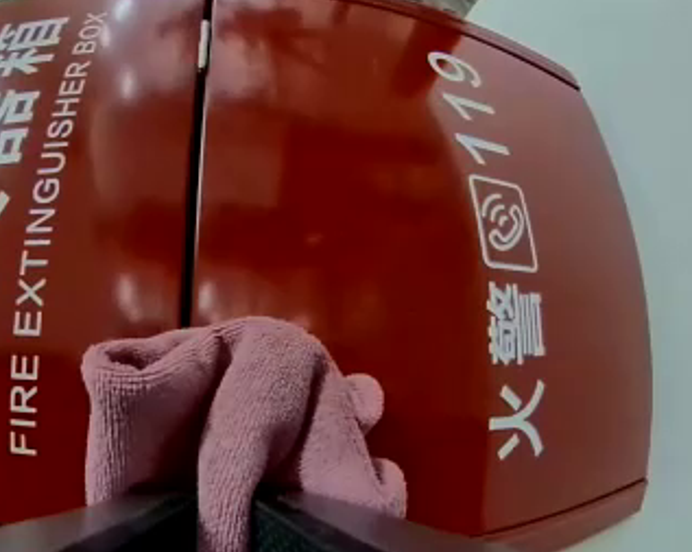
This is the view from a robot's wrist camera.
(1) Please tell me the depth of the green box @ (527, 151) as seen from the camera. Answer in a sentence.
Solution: I can't see the green box here.
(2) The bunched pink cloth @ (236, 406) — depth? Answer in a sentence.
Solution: In camera coordinates, the bunched pink cloth @ (236, 406) has a depth of 3.5in.
